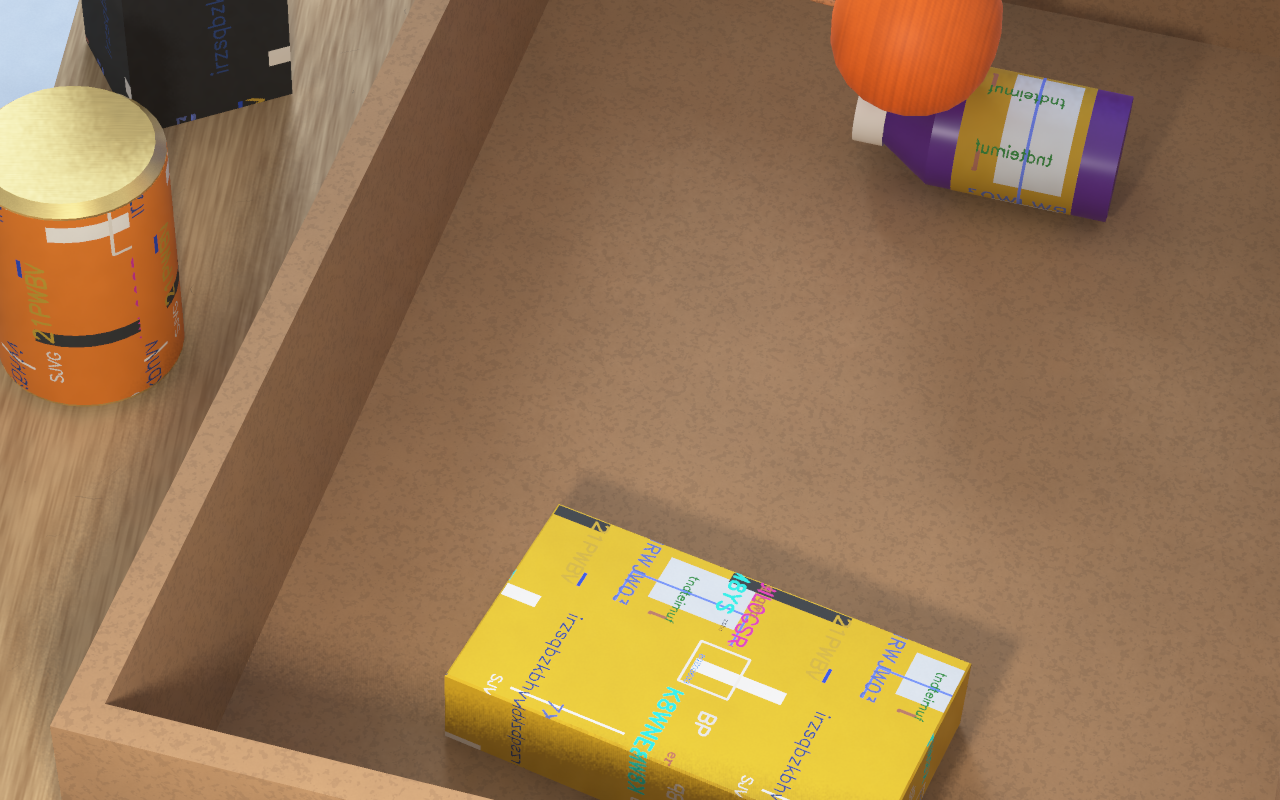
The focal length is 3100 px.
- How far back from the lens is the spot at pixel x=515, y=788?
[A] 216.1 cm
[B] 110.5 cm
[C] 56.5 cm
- B
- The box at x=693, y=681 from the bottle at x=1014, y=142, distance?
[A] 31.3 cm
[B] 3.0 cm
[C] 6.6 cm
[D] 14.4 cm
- A
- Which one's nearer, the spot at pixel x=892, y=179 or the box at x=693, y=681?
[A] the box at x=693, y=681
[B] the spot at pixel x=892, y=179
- A
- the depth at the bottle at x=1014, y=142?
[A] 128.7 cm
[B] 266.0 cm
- A
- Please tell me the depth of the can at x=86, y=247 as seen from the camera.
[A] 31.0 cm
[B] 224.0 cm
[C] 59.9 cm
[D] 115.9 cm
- D
